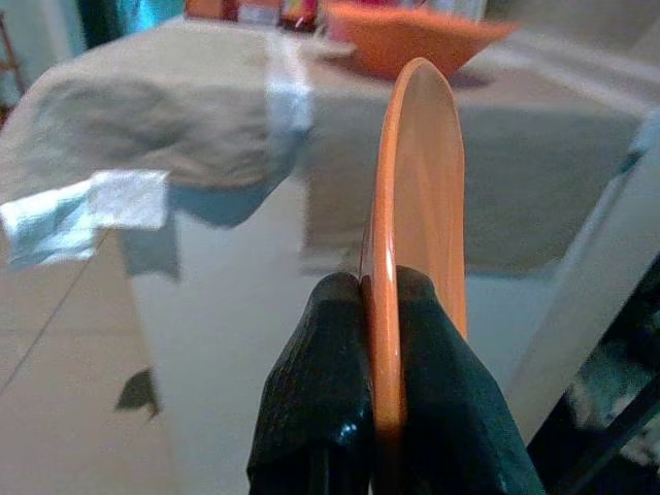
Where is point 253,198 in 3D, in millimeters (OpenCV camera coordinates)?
(-79, -47, 412)

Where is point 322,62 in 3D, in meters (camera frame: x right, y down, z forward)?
(-0.012, -0.198, 0.446)

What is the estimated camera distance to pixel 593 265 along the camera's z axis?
1.597 ft

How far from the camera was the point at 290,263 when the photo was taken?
467mm

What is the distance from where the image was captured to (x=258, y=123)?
1.157 feet

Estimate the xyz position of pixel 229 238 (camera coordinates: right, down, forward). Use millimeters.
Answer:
(-111, -8, 444)

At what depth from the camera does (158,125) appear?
342 mm

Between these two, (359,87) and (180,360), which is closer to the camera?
(359,87)

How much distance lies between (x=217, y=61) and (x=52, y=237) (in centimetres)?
22.9

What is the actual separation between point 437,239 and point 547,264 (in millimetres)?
333

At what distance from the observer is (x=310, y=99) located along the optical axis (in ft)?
1.144

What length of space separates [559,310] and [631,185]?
7.35 inches

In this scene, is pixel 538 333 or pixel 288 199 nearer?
pixel 288 199

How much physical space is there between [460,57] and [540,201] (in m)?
0.166

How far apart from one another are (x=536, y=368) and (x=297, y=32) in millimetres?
645

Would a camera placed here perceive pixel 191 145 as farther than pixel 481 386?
Yes

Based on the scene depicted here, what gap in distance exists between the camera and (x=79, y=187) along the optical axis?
1.193ft

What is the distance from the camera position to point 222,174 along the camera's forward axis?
374mm

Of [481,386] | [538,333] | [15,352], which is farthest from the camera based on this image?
[15,352]

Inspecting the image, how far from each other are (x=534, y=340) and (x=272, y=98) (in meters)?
0.469

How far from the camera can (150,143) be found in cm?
35.1

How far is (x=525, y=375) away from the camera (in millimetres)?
619

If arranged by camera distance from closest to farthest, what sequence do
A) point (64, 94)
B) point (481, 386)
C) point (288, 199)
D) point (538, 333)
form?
point (481, 386)
point (64, 94)
point (288, 199)
point (538, 333)
